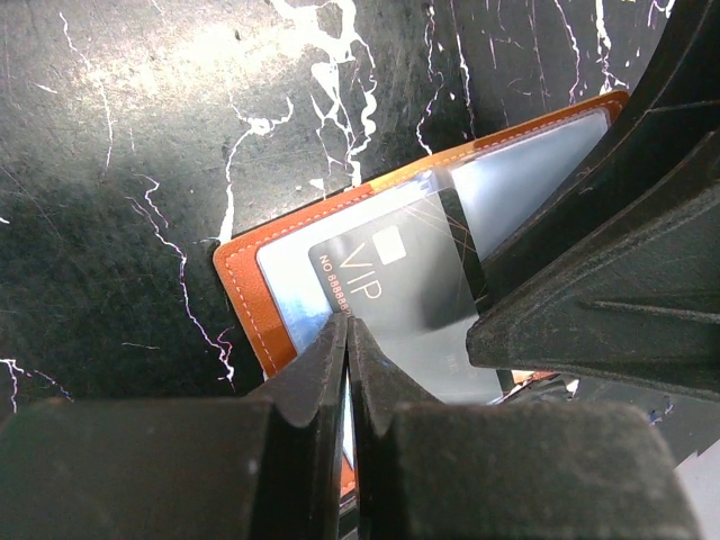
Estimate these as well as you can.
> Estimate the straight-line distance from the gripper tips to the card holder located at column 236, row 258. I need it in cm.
The fingertips are 4.3 cm from the card holder located at column 236, row 258.
